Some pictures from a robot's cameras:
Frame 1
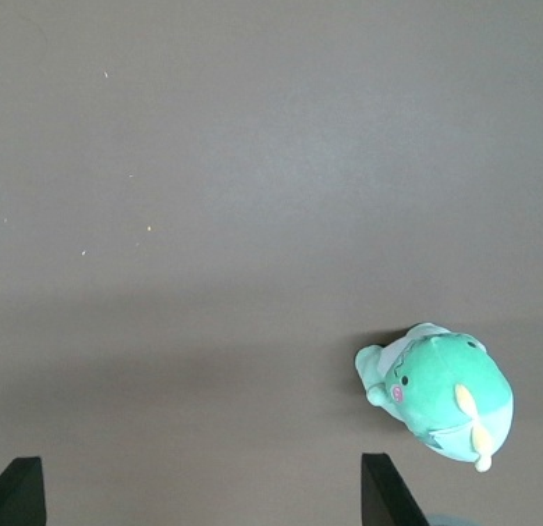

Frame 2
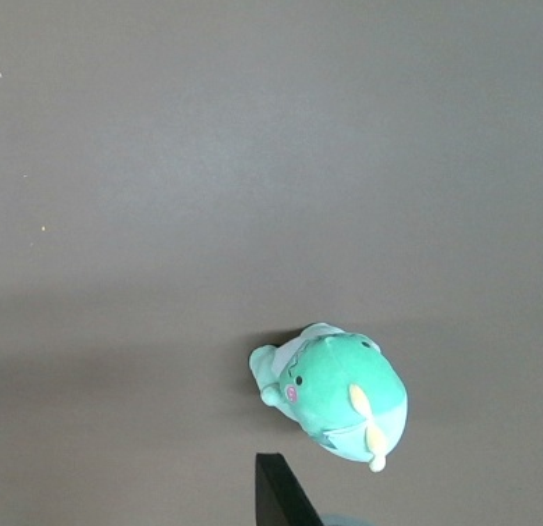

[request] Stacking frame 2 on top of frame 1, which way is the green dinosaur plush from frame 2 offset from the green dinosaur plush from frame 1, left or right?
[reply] left
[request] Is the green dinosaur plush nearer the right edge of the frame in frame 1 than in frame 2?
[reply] yes
